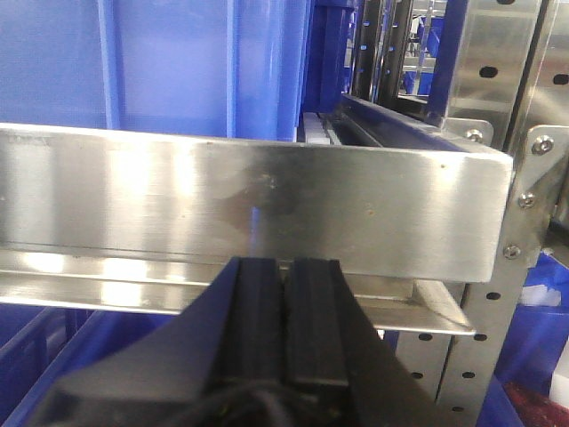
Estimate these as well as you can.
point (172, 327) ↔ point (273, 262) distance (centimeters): 3.7
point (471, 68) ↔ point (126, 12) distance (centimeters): 23.4
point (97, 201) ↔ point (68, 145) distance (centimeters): 3.5
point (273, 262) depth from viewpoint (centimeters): 11.2
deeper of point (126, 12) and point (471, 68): point (471, 68)
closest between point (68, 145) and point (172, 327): point (172, 327)
